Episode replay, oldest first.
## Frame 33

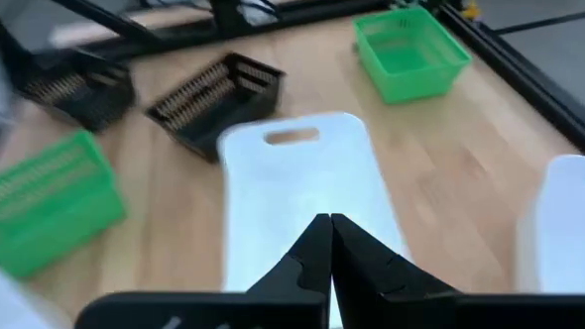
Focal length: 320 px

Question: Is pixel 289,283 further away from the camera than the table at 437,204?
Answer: No.

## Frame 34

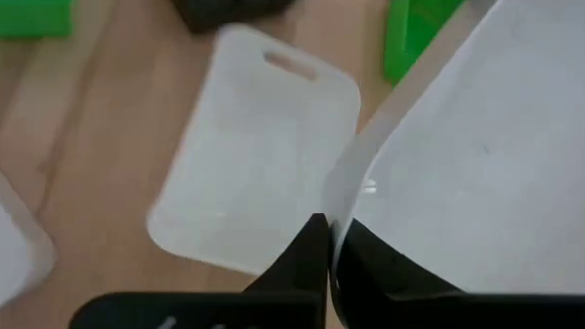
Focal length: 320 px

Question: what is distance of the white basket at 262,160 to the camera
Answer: 32.6 cm.

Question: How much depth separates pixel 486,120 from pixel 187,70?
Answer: 18.7 cm.

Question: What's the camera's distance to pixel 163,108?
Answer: 31.2 cm.

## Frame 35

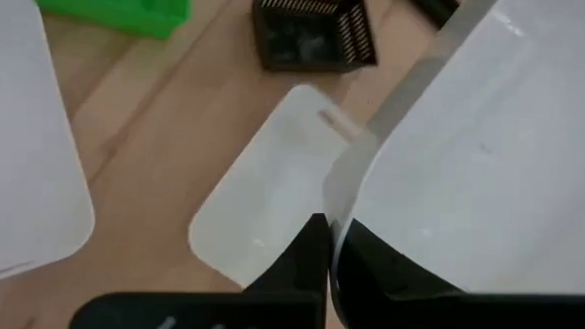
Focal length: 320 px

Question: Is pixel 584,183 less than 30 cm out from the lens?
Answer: Yes.

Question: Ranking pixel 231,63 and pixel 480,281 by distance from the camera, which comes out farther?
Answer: Pixel 231,63.

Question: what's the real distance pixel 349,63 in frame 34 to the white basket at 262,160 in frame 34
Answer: 18.4 cm.

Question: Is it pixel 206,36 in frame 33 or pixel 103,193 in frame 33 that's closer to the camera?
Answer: Pixel 103,193 in frame 33.

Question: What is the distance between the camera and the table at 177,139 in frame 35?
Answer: 33.0 cm.

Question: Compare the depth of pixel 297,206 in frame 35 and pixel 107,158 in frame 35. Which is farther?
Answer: Pixel 297,206 in frame 35.

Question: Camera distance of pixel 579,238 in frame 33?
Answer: 28.5 cm.

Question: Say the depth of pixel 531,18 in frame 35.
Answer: 14.2 cm.

